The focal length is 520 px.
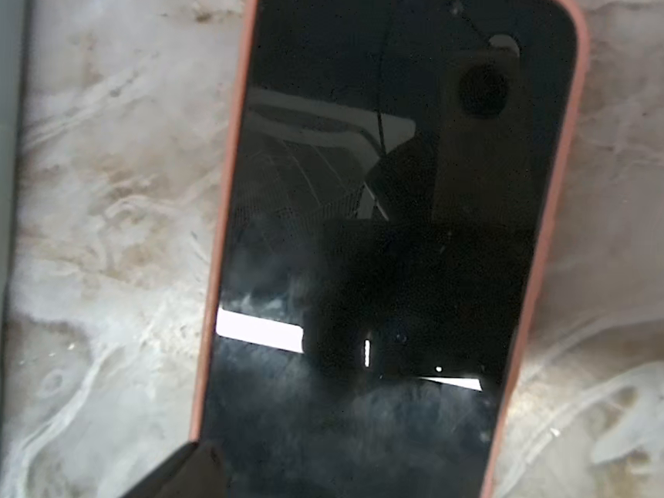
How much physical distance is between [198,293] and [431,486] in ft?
0.240

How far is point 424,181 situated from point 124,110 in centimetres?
7.4

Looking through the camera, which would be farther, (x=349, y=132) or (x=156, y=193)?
(x=156, y=193)

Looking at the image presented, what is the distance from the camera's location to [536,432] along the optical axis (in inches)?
5.20

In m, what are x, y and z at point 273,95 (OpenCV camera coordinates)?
(-0.012, -0.032, 0.119)

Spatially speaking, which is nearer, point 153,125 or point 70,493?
point 153,125

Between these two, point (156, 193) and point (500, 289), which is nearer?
point (500, 289)

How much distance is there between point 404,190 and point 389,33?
0.032 m

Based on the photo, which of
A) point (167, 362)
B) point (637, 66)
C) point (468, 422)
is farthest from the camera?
point (167, 362)

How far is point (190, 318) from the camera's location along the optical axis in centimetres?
14.9

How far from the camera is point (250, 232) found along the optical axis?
0.128m

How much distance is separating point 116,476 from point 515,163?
5.12 inches

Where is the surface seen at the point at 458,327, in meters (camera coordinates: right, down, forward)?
(0.030, 0.017, 0.121)

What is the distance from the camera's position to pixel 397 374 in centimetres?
12.9

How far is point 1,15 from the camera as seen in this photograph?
13.1 cm

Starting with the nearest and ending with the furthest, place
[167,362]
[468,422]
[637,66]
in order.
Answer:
[637,66], [468,422], [167,362]

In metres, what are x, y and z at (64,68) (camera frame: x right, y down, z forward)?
(-0.061, -0.041, 0.140)

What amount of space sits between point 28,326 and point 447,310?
10.7 cm

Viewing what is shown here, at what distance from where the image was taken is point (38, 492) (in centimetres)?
17.2

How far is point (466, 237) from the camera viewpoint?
0.115 meters

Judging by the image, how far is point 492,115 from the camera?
0.349 ft

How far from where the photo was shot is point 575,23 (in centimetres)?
9.5
